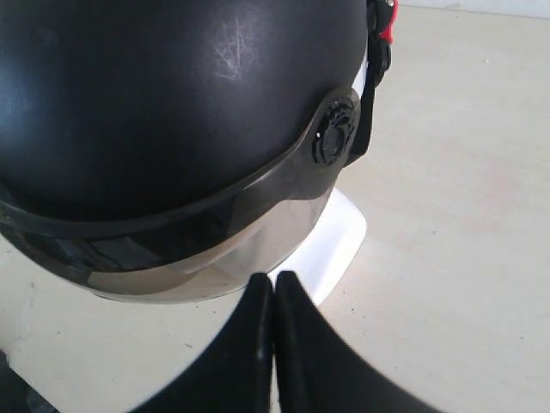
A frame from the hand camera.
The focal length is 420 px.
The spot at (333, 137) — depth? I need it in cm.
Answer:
I'd estimate 21.1cm.
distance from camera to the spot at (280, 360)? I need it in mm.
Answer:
Approximately 98mm.
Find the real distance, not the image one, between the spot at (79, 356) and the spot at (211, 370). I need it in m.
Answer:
Around 0.507m, point to point.
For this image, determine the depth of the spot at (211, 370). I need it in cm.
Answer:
7.2cm.
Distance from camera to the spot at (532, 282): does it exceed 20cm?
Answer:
yep
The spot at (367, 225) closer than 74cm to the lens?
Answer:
yep
